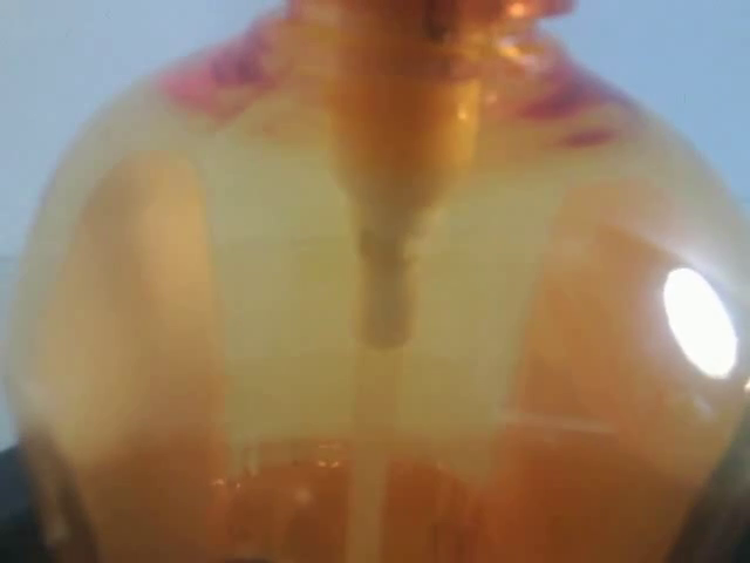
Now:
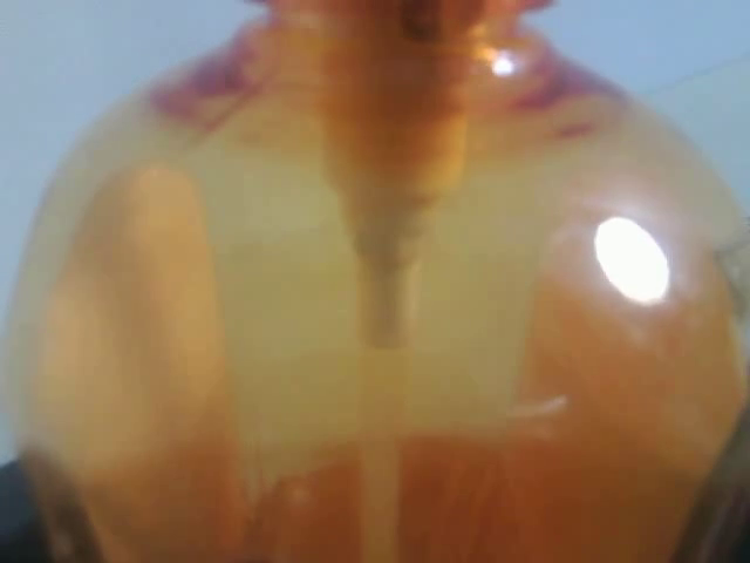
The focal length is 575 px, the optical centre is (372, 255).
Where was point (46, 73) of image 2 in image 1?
[189, 37]
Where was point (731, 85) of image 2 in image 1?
out of view
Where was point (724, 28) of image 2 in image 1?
out of view
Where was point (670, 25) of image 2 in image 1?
[726, 145]
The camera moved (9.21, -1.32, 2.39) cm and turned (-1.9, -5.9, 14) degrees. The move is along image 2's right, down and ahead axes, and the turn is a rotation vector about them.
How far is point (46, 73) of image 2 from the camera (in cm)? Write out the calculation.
Same point in image 1: (189, 37)
Lens distortion: small
Without the rotation = (189, 37) rotated by (1.9, 5.9, -14) degrees = (202, 65)
Disparity in x = 202 - 46 = 156 px
Pixels from centre = 202 - 372 = -170 px
Depth = (focal length · move right - pixels from centre · move ahead) / disparity = (575 · 9.21 - (-170) · 2.39) / 156 = (5295.75 - (-406.3)) / 156 = 5702.05 / 156 = 36.6 cm
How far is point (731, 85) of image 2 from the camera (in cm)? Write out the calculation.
Same point in image 1: out of view, so can't triangulate
Depth by eye ≈ 43.0 cm
